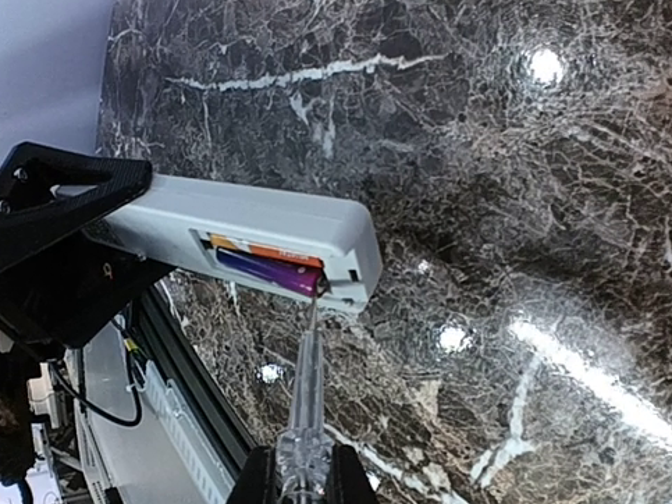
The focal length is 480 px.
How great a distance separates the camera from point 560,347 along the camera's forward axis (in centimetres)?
13.4

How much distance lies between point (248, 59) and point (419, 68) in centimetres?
13.0

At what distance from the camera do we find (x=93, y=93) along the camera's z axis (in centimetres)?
57.1

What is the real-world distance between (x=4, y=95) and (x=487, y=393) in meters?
0.65

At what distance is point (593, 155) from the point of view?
4.75 inches

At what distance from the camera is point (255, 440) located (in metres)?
0.29

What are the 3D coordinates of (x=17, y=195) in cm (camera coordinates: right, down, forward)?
(-13.2, -2.2, 16.6)

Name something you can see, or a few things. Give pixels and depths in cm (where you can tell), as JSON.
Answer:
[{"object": "clear-handled screwdriver", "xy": [309, 405]}, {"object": "purple battery", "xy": [273, 272], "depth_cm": 15.6}]

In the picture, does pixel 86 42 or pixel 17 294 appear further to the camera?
pixel 86 42

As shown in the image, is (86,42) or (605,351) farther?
(86,42)

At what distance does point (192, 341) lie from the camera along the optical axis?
1.148 feet

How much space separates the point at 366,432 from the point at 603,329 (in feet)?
0.39

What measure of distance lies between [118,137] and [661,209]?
51.4cm

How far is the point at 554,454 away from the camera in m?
0.14

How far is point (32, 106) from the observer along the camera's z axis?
0.53m

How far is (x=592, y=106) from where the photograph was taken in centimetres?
11.9

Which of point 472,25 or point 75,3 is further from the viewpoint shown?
point 75,3

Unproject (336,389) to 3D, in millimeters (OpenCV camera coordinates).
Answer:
(1, 65, 220)
